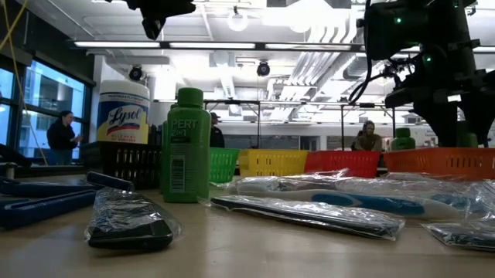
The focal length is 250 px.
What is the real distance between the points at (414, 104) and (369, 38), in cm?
11.8
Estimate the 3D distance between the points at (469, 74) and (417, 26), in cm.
9.6
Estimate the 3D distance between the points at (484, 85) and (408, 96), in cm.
13.9
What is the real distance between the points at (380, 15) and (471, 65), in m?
0.138
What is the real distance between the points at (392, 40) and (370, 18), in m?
0.051
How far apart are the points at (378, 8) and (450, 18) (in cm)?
9.3
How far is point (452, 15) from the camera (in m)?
0.338
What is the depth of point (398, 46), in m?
0.348
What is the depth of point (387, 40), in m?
0.335
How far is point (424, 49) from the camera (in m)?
0.367
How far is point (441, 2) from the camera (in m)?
0.345
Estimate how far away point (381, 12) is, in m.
0.338
